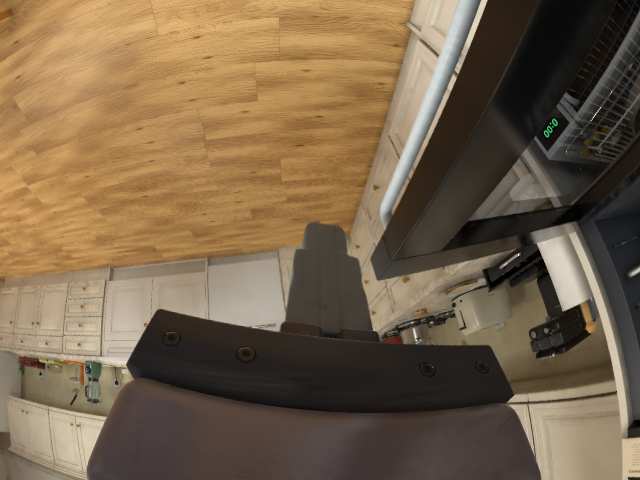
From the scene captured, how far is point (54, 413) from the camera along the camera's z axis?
1.527m

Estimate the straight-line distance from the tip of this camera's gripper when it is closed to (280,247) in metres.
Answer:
2.237

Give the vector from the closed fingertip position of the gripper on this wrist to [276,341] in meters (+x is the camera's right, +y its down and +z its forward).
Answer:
(-0.011, 0.020, -0.091)

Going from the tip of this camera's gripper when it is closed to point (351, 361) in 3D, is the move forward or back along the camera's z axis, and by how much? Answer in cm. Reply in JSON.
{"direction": "back", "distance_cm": 9.2}

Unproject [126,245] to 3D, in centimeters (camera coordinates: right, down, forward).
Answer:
(-153.3, 4.4, 188.8)

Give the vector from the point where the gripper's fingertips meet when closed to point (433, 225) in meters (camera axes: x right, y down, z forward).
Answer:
(0.094, -0.016, 0.071)

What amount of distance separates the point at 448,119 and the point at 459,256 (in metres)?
0.216

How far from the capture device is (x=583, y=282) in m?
0.410

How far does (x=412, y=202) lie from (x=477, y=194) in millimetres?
53

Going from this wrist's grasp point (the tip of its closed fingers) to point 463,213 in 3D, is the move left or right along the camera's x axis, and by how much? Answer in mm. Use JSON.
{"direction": "right", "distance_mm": 119}

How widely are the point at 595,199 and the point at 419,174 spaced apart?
387 mm

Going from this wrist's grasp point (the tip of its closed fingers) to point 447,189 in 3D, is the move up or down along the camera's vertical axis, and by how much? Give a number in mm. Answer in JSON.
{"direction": "up", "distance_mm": 38}

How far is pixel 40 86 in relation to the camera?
2.175ft

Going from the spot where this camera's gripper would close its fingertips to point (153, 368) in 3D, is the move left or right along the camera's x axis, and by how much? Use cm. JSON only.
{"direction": "left", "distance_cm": 3.5}

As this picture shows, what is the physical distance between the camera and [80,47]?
24.70 inches

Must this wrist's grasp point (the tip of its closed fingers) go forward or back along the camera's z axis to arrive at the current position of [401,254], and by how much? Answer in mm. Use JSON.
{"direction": "forward", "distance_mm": 114}

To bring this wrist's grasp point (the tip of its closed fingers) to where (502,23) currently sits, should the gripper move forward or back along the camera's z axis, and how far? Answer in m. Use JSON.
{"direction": "back", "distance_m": 0.069}

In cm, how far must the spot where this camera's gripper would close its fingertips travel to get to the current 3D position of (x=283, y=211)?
178.4

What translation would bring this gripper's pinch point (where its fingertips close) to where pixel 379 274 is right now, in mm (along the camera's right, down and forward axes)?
(67, 36, 163)

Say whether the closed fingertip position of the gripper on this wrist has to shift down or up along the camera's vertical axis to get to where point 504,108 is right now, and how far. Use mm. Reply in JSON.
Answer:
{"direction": "up", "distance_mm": 73}
